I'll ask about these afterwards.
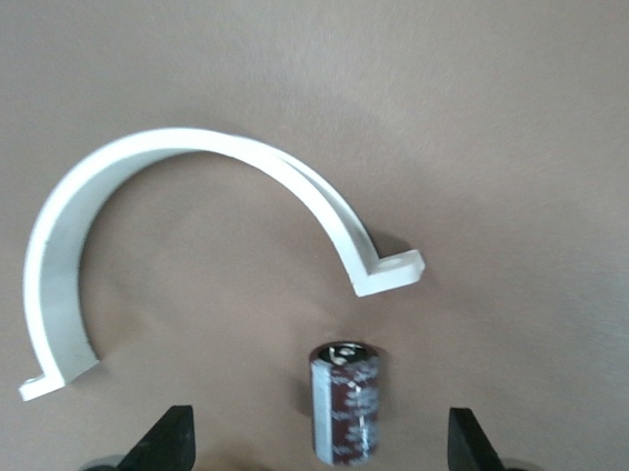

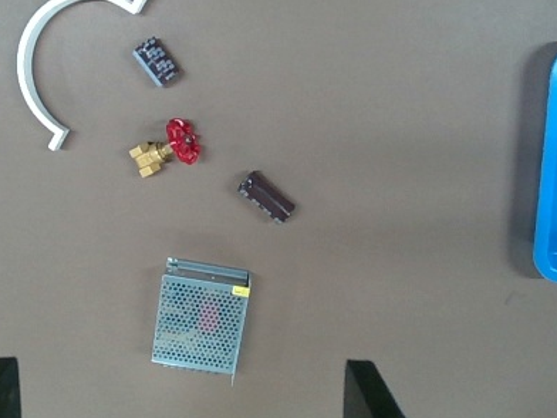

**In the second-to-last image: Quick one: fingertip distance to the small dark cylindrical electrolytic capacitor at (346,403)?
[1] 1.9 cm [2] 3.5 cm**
1

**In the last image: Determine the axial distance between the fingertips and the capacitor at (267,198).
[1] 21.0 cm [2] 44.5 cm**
2

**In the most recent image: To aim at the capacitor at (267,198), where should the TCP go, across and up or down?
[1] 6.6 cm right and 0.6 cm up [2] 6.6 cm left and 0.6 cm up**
1

